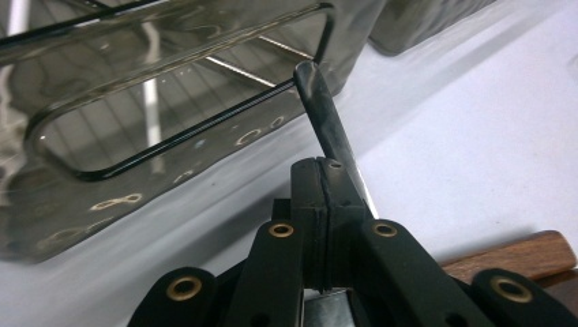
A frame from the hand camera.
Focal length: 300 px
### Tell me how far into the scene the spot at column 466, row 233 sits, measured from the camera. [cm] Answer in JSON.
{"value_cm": 12.5}

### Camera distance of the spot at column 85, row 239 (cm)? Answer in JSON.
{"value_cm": 10.2}

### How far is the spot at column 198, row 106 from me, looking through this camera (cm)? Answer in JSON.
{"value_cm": 13.2}

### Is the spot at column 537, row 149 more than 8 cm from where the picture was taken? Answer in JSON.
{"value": true}

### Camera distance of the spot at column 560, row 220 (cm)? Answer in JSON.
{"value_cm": 13.5}

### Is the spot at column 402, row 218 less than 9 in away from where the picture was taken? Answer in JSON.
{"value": true}

